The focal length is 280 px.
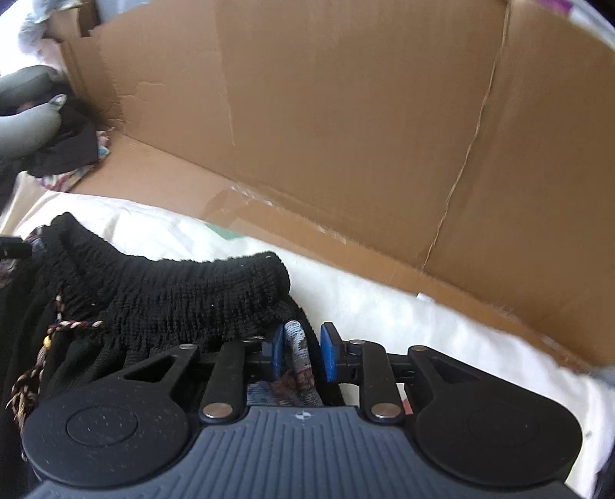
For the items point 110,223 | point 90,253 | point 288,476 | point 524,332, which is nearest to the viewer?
point 288,476

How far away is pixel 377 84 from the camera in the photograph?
149 millimetres

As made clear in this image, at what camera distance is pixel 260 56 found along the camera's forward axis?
190 mm

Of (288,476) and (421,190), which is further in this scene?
(421,190)

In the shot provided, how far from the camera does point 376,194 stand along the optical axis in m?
0.21

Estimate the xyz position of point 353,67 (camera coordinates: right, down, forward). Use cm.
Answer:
(3.1, -12.3, 15.1)

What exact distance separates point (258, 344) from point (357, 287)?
0.16m

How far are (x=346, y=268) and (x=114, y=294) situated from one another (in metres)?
0.19

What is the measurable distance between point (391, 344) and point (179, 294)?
0.15 metres

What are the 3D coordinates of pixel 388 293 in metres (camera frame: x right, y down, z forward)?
(0.071, 0.031, 0.234)

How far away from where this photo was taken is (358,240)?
0.830ft

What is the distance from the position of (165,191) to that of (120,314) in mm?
252

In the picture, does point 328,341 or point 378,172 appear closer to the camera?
point 328,341

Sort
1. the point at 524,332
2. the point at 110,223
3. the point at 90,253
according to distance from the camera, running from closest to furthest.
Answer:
the point at 90,253 < the point at 524,332 < the point at 110,223

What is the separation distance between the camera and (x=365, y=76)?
0.15 metres

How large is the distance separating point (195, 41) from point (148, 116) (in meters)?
0.22

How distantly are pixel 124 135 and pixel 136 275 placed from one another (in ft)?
1.57

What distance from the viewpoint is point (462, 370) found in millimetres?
68

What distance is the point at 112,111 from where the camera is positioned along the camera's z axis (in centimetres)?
42.7

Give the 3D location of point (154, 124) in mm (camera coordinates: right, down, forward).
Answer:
(-247, -217, 378)

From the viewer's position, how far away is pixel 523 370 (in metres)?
0.17

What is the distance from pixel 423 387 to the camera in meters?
0.07

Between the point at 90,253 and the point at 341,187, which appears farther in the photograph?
the point at 341,187
